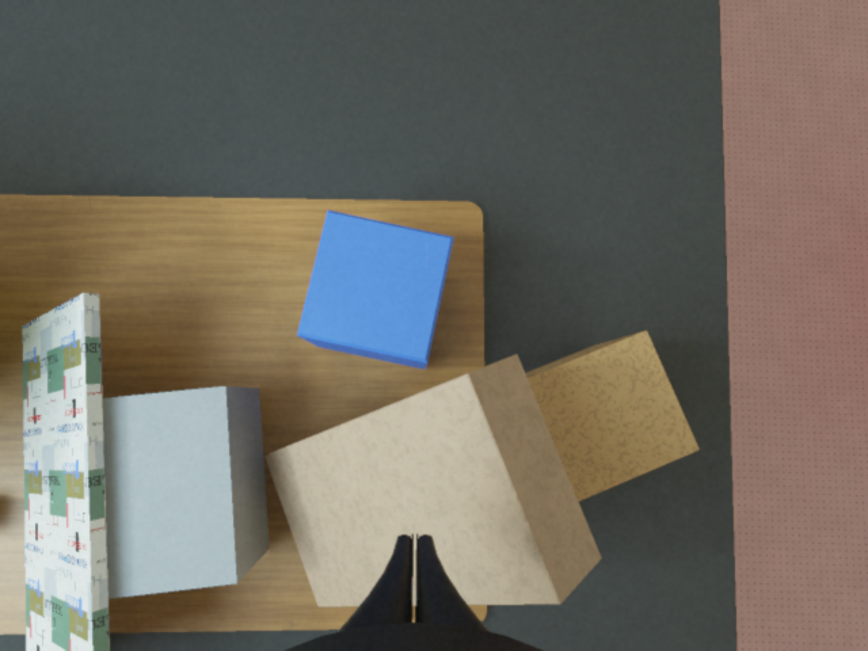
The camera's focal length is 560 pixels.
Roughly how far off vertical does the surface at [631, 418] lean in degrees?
90
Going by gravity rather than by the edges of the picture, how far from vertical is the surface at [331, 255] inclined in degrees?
90
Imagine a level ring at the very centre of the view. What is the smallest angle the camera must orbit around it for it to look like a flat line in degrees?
82
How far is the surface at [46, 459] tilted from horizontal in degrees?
43
